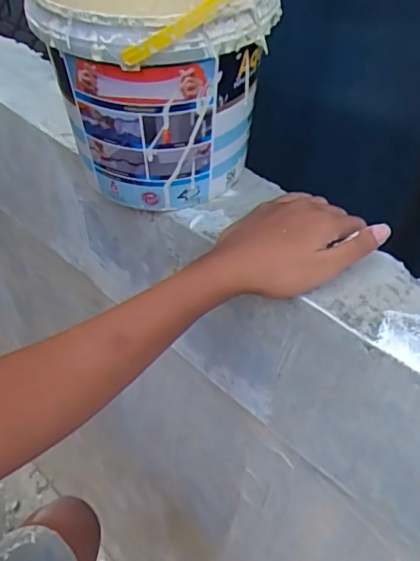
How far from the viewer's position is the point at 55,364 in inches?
14.80

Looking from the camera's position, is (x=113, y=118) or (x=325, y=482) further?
(x=325, y=482)

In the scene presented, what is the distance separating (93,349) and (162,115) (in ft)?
0.599

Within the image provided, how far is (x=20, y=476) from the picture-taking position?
6.520 ft

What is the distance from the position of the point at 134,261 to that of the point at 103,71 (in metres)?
0.244

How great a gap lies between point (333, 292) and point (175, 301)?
0.433 ft

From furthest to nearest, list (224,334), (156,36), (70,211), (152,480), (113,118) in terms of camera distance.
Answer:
1. (152,480)
2. (70,211)
3. (224,334)
4. (113,118)
5. (156,36)

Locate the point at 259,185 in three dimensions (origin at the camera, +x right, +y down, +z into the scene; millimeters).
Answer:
(49, -95, 514)

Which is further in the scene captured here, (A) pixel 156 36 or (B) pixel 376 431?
(B) pixel 376 431

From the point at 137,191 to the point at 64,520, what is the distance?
0.493m

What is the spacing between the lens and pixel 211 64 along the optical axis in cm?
36.6

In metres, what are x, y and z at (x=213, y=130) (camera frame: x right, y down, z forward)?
(0.003, -0.125, 0.426)

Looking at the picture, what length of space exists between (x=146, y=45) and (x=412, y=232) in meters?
0.362

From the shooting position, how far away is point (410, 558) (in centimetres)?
53.2

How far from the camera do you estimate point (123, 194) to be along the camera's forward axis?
476 millimetres

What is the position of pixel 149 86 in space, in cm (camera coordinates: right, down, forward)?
(-4.5, -14.2, 37.2)

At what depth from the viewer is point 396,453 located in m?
0.444

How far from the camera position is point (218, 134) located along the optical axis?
43.2 centimetres

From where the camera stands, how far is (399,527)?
1.605 feet

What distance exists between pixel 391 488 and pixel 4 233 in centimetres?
65.6

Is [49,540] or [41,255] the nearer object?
[49,540]

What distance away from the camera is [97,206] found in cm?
56.0

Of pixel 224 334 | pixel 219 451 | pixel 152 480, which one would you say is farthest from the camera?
pixel 152 480
